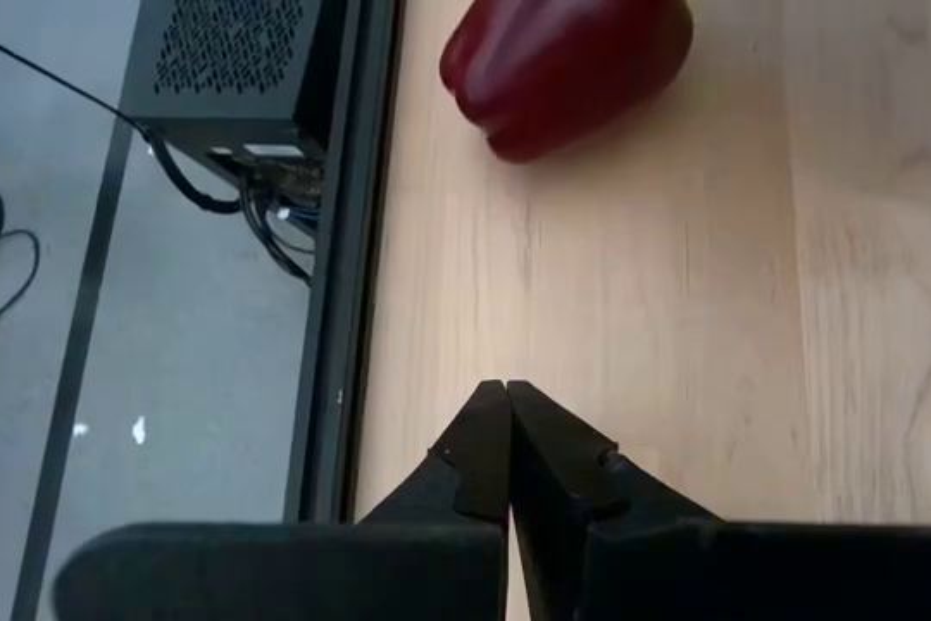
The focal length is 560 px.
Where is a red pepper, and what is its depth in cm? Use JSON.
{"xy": [552, 62], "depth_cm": 19.0}
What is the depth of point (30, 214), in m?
1.486
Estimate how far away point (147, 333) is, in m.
1.303
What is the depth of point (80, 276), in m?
1.392
